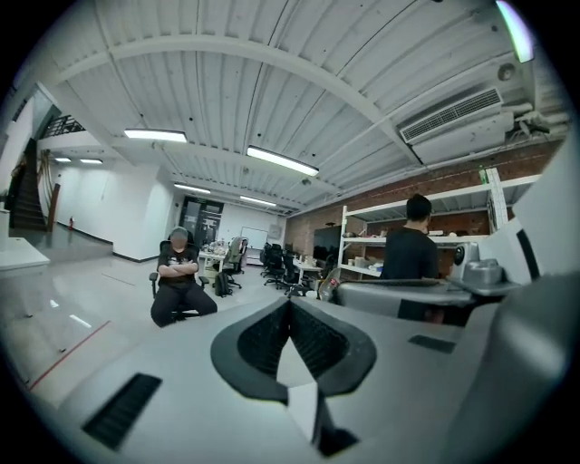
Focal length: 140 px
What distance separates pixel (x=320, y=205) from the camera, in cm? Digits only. 397.1
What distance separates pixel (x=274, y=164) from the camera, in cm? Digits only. 275.5
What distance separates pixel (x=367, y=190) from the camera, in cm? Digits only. 252.5
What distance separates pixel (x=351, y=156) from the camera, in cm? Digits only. 212.9
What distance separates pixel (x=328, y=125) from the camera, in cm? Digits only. 158.5
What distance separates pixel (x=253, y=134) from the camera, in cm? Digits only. 195.0
